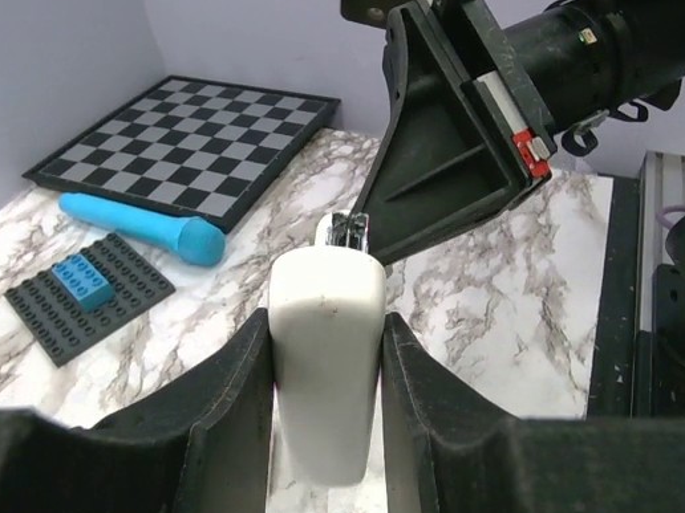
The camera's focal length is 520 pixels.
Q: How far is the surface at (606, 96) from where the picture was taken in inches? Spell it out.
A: nine inches
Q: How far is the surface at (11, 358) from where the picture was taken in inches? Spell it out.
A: nineteen inches
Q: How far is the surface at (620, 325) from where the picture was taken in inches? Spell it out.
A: nineteen inches
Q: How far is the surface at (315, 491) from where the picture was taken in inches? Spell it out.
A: fifteen inches
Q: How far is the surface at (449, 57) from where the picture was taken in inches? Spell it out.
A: nine inches
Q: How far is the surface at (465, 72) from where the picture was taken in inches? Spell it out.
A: nine inches
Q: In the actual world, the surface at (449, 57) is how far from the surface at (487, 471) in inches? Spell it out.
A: eight inches
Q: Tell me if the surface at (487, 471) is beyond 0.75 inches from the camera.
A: yes
